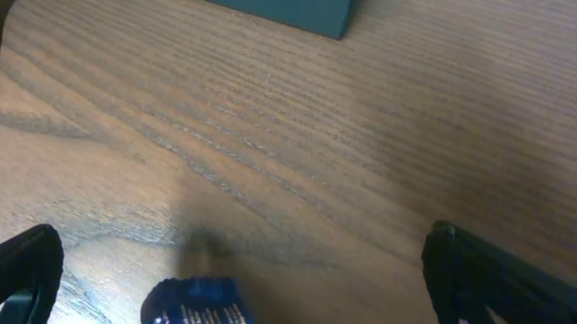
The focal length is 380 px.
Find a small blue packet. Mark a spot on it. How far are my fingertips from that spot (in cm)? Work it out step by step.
Where the fingertips would meet: pixel (238, 252), depth ~ 9.5 cm
Small blue packet: pixel (198, 300), depth ~ 11.8 cm
Forward = object depth - fingertip depth = 11.8 - 9.5 = 2.3 cm
Right of the fingertips ~ -1.3 cm
Down from the fingertips ~ 2.4 cm
Total distance = sqrt(forward**2 + right**2 + down**2) = sqrt(2.3**2 + (-1.3)**2 + 2.4**2) = 3.6 cm
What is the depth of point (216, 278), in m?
0.130
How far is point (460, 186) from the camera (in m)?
0.150
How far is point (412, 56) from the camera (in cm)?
18.1
